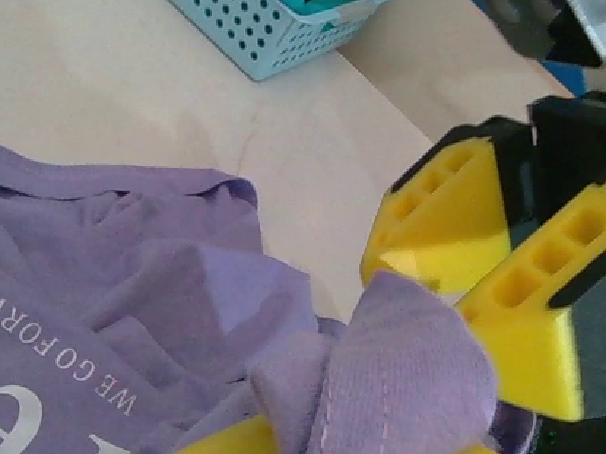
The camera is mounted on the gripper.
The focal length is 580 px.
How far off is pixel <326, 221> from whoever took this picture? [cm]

About 47.1 cm from the camera.

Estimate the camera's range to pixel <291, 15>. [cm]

It's roughly 47.4 cm from the lens.

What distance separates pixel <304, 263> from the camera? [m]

Around 0.430 m.

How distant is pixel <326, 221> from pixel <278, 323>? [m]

Just about 0.145 m.

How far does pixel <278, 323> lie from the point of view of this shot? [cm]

Around 34.5 cm.

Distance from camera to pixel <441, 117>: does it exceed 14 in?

yes

